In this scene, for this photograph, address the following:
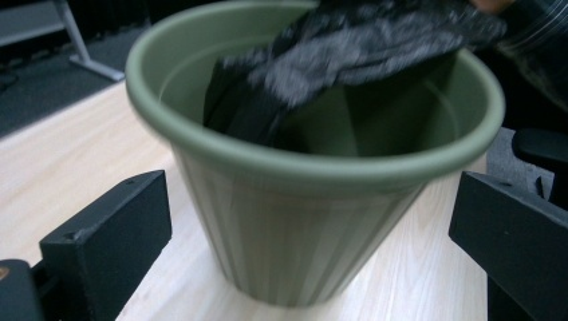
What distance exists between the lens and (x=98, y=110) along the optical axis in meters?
0.453

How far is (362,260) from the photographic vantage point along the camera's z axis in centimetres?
19.7

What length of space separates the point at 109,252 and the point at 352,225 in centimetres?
11.4

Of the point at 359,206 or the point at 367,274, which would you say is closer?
the point at 359,206

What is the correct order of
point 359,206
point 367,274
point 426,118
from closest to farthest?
1. point 359,206
2. point 426,118
3. point 367,274

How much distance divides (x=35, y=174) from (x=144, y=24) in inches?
101.05

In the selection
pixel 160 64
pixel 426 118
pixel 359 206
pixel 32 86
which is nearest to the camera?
pixel 359 206

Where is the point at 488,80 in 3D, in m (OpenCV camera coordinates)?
(0.120, -0.047, 0.170)

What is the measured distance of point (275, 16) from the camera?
25.8cm

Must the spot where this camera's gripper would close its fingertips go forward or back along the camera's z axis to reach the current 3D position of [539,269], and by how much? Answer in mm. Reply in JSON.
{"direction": "back", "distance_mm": 51}

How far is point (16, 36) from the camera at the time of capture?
1591 mm

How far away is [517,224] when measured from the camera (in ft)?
0.218

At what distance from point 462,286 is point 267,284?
20.1cm

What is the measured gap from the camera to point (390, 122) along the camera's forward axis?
0.259m

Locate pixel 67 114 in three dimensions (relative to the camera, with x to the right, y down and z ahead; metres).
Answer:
(-0.331, -0.071, 0.441)

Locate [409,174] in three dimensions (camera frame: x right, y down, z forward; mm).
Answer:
(48, 5, 111)

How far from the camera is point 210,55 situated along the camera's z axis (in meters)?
0.245

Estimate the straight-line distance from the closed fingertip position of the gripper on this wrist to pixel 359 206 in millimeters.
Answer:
36

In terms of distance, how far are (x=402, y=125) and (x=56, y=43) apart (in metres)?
2.562

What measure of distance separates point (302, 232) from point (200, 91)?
15.5cm

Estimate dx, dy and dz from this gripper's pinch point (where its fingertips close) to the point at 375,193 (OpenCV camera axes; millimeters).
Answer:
(31, 7, 14)

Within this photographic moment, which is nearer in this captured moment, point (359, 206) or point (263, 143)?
point (359, 206)

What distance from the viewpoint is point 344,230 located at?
151mm

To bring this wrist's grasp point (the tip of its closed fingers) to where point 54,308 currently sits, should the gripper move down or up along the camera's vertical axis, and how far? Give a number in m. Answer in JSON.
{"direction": "down", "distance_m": 0.019}

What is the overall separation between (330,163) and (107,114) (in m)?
0.451

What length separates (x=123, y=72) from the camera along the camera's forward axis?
1851 millimetres
